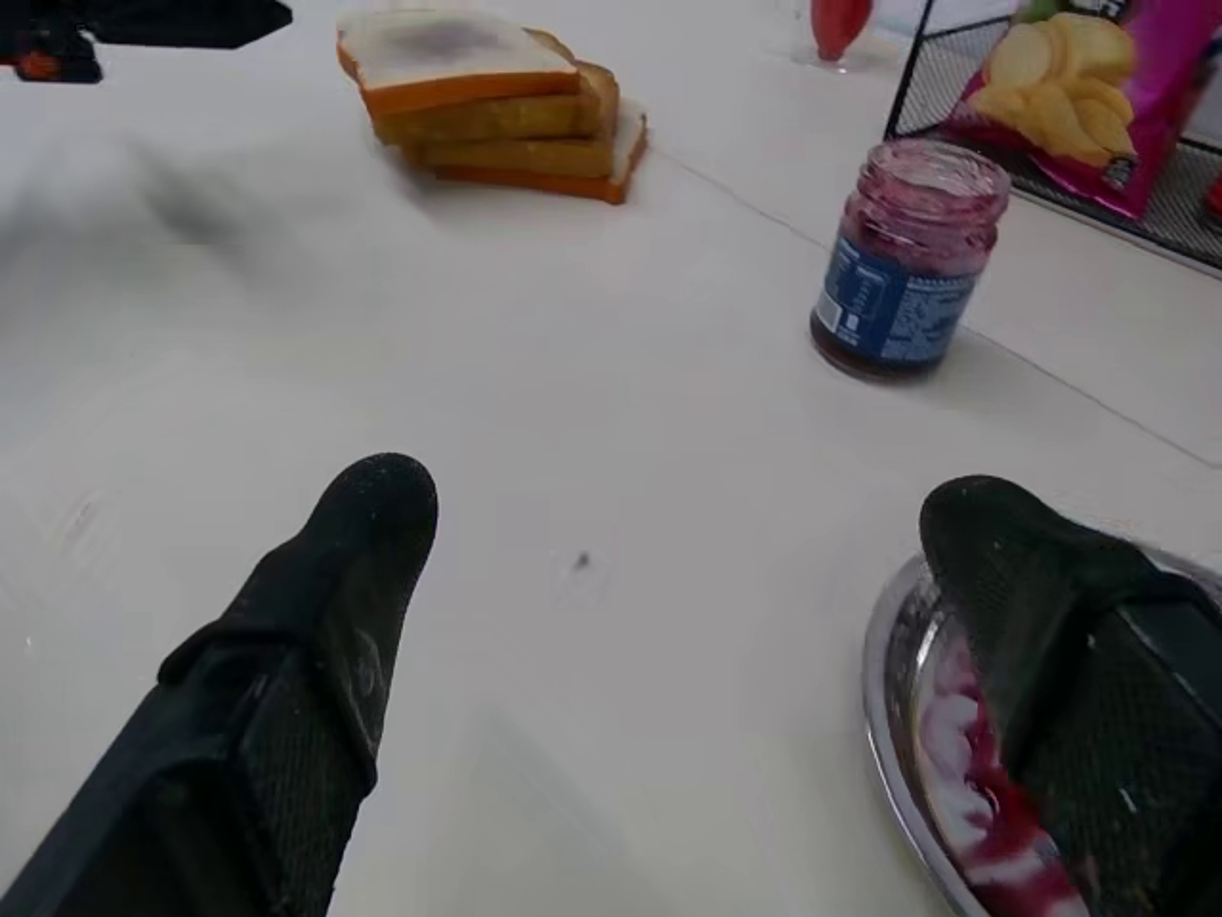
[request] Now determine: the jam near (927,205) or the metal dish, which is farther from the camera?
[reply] jam
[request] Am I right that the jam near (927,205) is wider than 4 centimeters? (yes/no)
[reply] yes
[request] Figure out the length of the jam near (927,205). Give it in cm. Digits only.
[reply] 9.1
